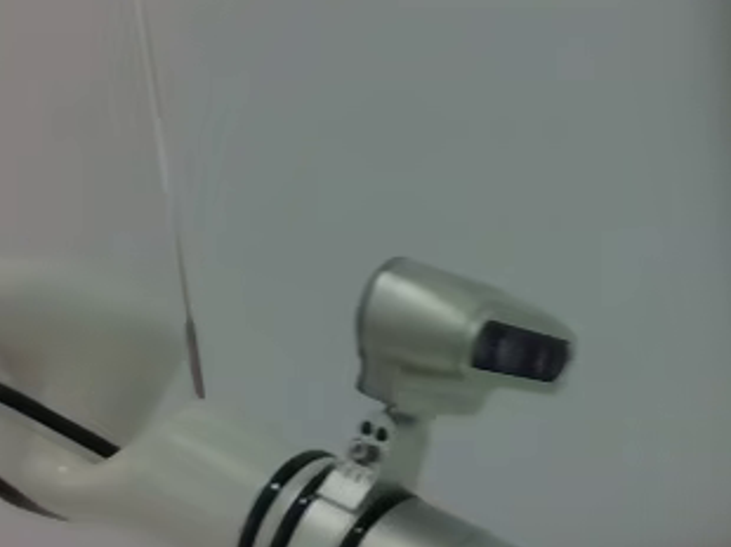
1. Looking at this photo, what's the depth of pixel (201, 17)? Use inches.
Approx. 31.5 in.
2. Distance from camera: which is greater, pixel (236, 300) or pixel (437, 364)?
Pixel (236, 300).
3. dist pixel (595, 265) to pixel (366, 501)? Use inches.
Approx. 17.9 in.
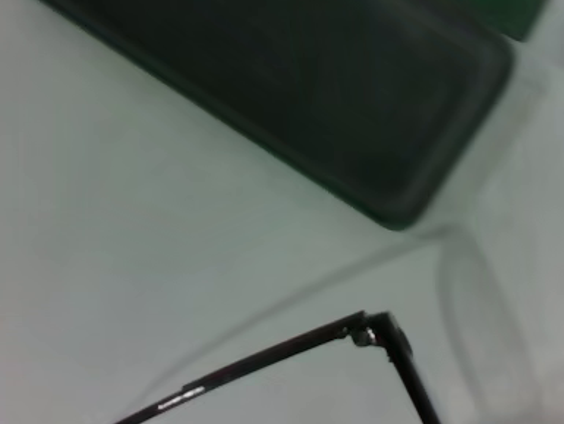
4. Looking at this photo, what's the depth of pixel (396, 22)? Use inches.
Approx. 10.8 in.
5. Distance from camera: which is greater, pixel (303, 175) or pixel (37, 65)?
Pixel (37, 65).
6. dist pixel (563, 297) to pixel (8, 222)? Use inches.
Approx. 7.3 in.
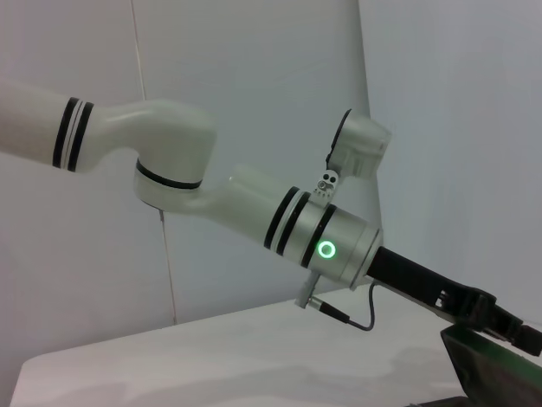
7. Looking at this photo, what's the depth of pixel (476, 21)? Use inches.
Approx. 26.0 in.
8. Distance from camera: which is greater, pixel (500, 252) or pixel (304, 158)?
Pixel (304, 158).
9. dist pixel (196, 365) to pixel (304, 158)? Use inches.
Approx. 15.7 in.
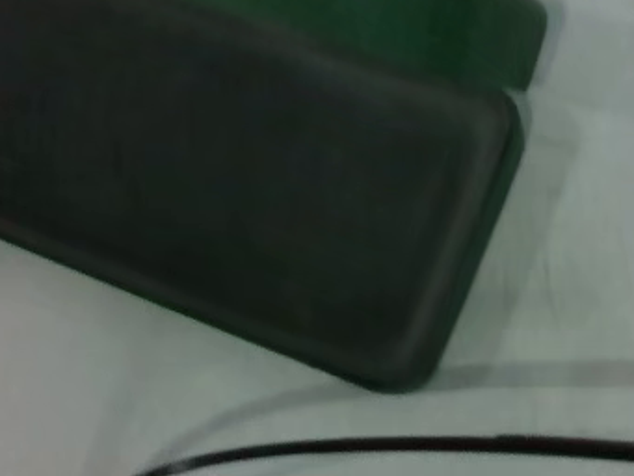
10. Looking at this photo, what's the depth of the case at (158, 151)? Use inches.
Approx. 9.8 in.
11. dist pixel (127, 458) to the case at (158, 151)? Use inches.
Approx. 2.7 in.
